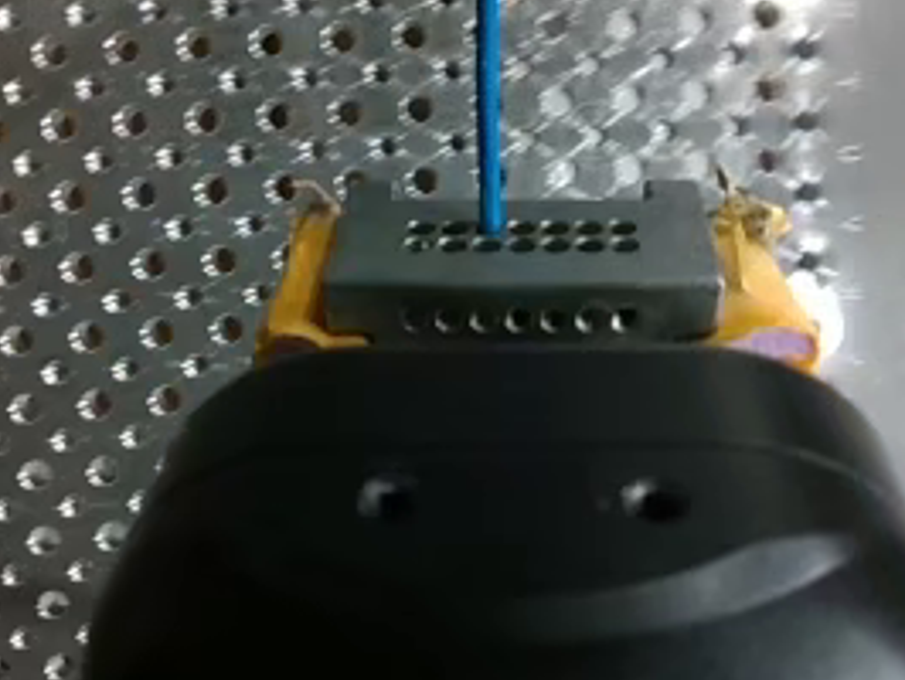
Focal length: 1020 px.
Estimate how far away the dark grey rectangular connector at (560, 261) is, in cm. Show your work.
True size ≈ 4.7 cm
Edges: (327, 264), (715, 260)
Size in the image = √((715 - 327)² + (264 - 260)²) = 388 px
Distance = focal length · true size / size in the image = 1020 · 4.7 / 388 = 12.4 cm
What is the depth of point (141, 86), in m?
0.287
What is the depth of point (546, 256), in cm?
12.4
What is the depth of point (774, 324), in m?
0.122
